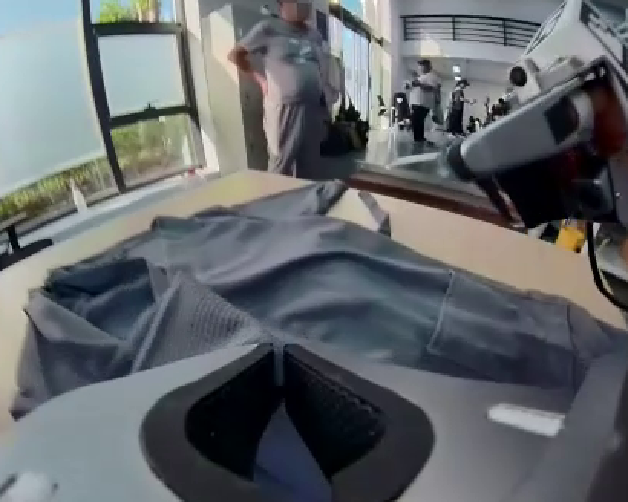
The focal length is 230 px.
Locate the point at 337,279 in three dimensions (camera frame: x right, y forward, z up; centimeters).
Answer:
(2.8, 27.4, -3.3)

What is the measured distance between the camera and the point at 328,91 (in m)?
2.578

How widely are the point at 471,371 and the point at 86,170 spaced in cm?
238.3

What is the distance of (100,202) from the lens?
1413mm

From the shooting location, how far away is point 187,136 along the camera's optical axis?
196.5cm

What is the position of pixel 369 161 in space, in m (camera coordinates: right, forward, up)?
(0.695, 2.669, 1.067)

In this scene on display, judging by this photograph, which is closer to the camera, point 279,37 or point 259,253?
point 259,253

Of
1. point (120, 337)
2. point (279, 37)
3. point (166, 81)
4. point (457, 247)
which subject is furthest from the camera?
point (166, 81)

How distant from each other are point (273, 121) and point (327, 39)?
107.28 inches

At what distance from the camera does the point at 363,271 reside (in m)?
0.288

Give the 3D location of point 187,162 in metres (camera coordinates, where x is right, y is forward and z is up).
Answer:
(-1.329, 2.106, 0.942)

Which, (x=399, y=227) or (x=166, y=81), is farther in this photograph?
(x=166, y=81)

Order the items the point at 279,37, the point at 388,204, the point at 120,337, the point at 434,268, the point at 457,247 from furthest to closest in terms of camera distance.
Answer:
the point at 279,37
the point at 388,204
the point at 457,247
the point at 434,268
the point at 120,337

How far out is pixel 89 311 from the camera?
0.186 m

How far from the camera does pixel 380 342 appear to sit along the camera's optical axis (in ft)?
0.722

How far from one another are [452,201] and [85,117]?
314.6 centimetres

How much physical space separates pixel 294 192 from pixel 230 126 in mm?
1598

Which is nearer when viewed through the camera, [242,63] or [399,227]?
[399,227]

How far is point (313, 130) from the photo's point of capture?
56.11 inches

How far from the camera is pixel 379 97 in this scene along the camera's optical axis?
5.381 meters

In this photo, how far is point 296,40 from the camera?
3.415 feet

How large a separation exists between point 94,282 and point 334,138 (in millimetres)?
3210

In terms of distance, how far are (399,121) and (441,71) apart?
219.3 centimetres
